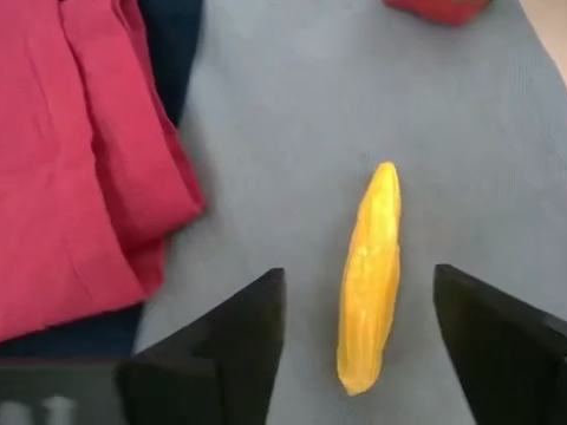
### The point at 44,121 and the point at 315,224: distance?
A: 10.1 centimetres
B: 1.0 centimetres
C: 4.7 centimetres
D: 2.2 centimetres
A: 10.1 centimetres

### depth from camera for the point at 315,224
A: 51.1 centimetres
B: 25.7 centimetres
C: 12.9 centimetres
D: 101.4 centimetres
C: 12.9 centimetres

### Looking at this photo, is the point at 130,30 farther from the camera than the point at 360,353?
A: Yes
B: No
A: Yes

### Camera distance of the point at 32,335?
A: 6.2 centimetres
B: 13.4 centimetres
B: 13.4 centimetres

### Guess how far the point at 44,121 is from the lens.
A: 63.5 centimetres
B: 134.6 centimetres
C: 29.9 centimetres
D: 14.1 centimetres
D: 14.1 centimetres

